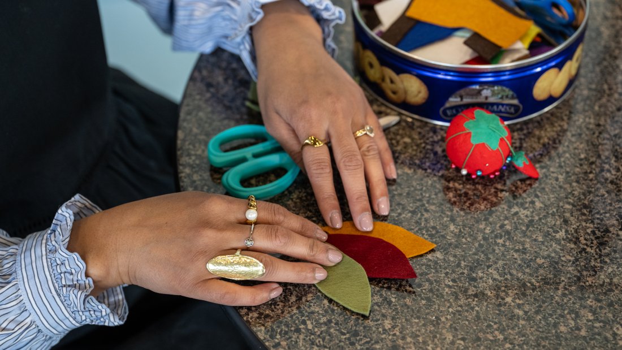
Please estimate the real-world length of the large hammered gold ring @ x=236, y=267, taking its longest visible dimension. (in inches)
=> Around 1.5 inches.
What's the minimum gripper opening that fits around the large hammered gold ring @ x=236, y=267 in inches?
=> Around 0.8 inches.
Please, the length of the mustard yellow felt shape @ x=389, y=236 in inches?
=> Around 3.0 inches.
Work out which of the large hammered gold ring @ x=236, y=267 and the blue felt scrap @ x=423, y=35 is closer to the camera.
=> The large hammered gold ring.
